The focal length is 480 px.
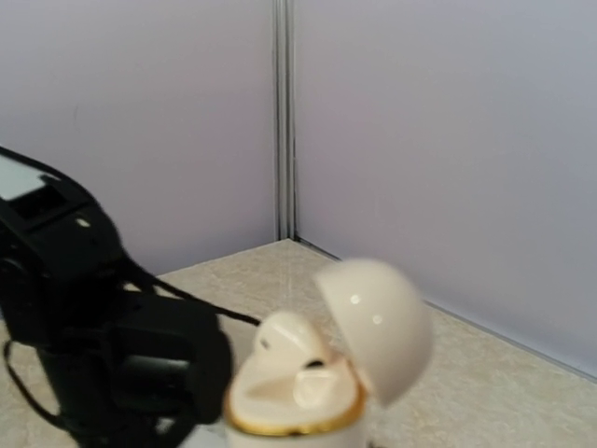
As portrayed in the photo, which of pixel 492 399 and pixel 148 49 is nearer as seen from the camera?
pixel 492 399

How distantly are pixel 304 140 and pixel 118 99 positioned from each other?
1.224ft

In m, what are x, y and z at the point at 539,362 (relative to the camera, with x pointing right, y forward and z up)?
(0.326, 0.576, -0.183)

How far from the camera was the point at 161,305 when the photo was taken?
0.276 meters

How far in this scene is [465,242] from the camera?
698 mm

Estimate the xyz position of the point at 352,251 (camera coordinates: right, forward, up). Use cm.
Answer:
(11.2, 91.2, -5.2)

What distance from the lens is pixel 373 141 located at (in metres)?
0.806

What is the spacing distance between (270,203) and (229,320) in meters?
0.381

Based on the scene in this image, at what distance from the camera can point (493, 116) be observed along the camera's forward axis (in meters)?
0.616

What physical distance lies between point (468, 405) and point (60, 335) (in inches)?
17.55

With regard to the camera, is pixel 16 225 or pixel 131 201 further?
pixel 131 201

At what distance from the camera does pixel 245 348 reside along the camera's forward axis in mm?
626

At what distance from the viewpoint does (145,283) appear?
30.9 cm

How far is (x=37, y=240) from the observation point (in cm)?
23.9

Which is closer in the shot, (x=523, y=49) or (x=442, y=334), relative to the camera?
(x=523, y=49)

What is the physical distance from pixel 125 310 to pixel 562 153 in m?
0.538

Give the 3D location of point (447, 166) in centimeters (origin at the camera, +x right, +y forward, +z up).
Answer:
(23.1, 69.6, 8.7)

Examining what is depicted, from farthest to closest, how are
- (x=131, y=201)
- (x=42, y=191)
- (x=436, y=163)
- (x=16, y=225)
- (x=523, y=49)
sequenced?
(x=131, y=201)
(x=436, y=163)
(x=523, y=49)
(x=42, y=191)
(x=16, y=225)

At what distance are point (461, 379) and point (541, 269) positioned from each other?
19.1 cm

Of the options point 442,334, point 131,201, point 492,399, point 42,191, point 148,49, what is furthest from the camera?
point 131,201

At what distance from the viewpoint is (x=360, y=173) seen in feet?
2.787

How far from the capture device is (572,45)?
507 millimetres

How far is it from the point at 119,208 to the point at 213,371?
0.621m
